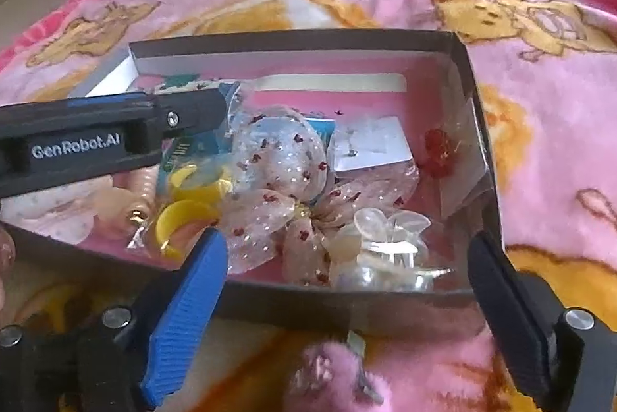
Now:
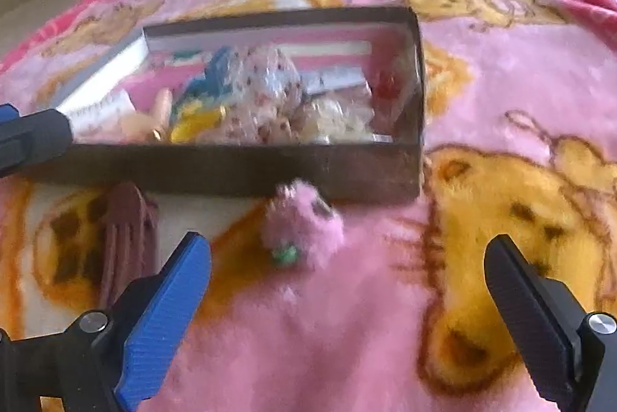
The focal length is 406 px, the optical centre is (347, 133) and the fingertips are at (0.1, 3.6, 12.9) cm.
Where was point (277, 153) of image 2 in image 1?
[299, 297]
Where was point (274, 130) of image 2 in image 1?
[292, 239]
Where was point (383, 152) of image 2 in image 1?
[442, 302]
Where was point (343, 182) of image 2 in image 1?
[386, 324]
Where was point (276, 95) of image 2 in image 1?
[292, 180]
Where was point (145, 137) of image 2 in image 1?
[123, 221]
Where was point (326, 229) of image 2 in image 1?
out of view
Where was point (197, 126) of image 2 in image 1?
[191, 212]
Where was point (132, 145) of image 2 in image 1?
[104, 251]
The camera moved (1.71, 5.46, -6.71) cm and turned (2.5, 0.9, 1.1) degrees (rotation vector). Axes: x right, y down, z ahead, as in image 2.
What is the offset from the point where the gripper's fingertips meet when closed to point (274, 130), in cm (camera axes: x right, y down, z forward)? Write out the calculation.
Same point in image 1: (292, 239)
Lens distortion: small
With the camera's turn undone = (292, 239) rotated by (-2.5, -0.9, -1.1) degrees = (287, 260)
Disparity in y = 260 - 130 = 130 px
Pixels from centre = 260 - 133 = 127 px
Depth = (focal length * move down - pixels from centre * move ahead) / disparity = (406 * 5.46 - 127 * (-6.71)) / 130 = (2216.76 - (-852.17)) / 130 = 3068.93 / 130 = 23.6 cm
Right of the camera = (x - centre x) * depth / focal length = (274 - 347) * 23.6 / 406 = -4.2 cm
Down from the camera = (y - centre y) * depth / focal length = (130 - 133) * 23.6 / 406 = -0.2 cm
Offset = (right, down, depth) - fingertips = (-4.2, -0.2, 23.6) - (0.1, 3.6, 12.9) = (-4.3, -3.8, 10.7) cm
Would closing now pinch that exact spot? no
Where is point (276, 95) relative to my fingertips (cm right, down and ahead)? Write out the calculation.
Same point in image 1: (292, 180)
Lens distortion: small
With the camera's turn undone = (292, 180) rotated by (-2.5, -0.9, -1.1) degrees = (286, 199)
Disparity in y = 199 - 95 = 104 px
Pixels from centre = 199 - 133 = 66 px
Depth = (focal length * move down - pixels from centre * move ahead) / disparity = (406 * 5.46 - 66 * (-6.71)) / 104 = (2216.76 - (-442.86)) / 104 = 2659.62 / 104 = 25.6 cm
Right of the camera = (x - centre x) * depth / focal length = (276 - 347) * 25.6 / 406 = -4.5 cm
Down from the camera = (y - centre y) * depth / focal length = (95 - 133) * 25.6 / 406 = -2.4 cm
Offset = (right, down, depth) - fingertips = (-4.5, -2.4, 25.6) - (0.1, 3.6, 12.9) = (-4.6, -6.0, 12.7) cm
Would closing now pinch that exact spot? no
